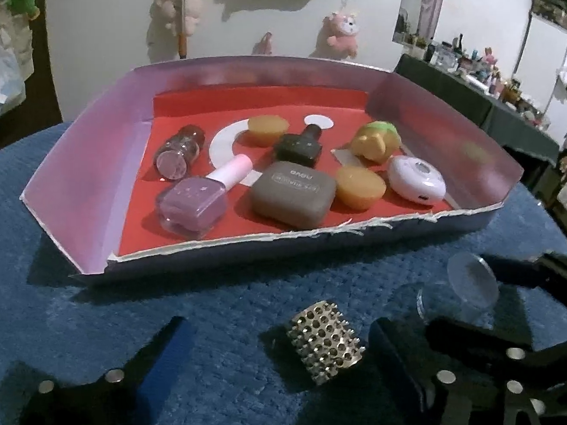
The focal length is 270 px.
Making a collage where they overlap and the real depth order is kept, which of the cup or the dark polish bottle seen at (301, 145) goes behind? The dark polish bottle
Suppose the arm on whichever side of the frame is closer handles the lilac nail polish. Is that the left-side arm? Yes
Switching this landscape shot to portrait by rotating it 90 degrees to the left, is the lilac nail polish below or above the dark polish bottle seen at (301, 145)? Below
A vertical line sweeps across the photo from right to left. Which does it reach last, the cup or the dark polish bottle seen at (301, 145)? The dark polish bottle
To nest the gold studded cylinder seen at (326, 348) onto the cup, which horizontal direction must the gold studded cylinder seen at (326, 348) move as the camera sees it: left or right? Right
